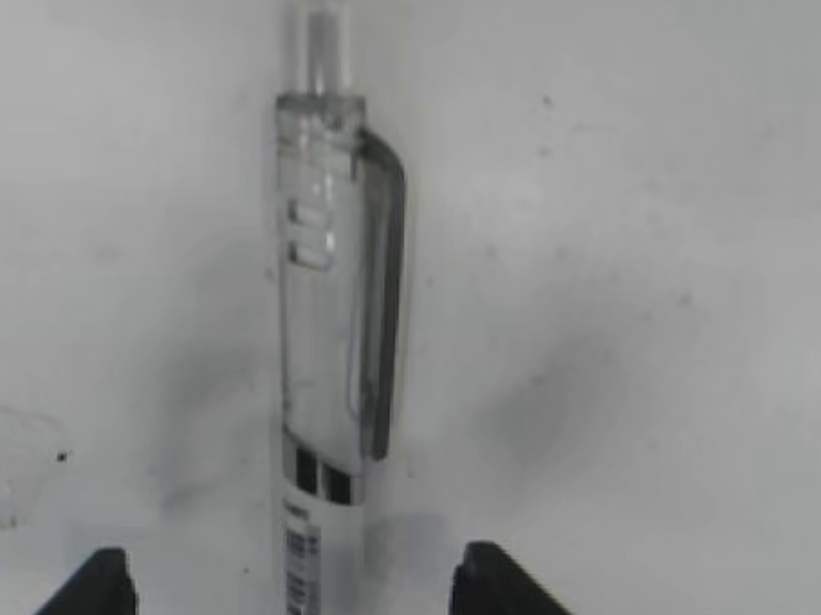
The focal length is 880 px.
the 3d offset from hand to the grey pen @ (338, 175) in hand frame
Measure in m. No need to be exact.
0.01 m right; 0.05 m up; 0.00 m forward
